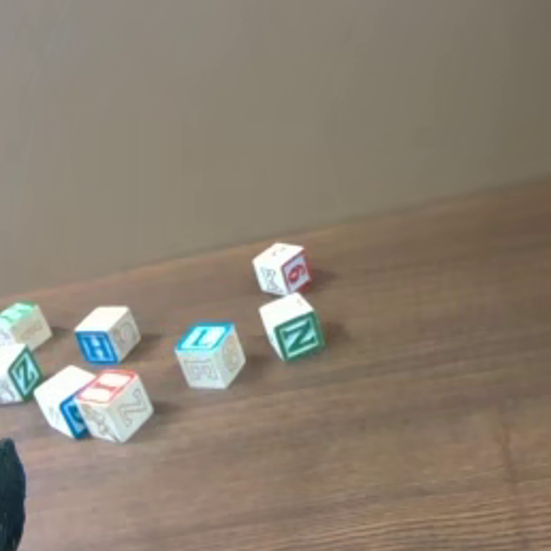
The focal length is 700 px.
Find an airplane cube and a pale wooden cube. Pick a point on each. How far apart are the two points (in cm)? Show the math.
Airplane cube: pixel (210, 357), depth ≈ 43.5 cm
Pale wooden cube: pixel (116, 404), depth ≈ 41.2 cm
Difference in the image plane ≈ 5.6 cm
Depth difference = 43.5 - 41.2 = 2.3 cm
Distance = √(difference in the image plane² + depth difference²) = √(5.6² + 2.3²) = 6.1 cm
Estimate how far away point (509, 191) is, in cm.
62.6
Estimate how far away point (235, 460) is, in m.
0.381
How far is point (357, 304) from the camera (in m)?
0.503
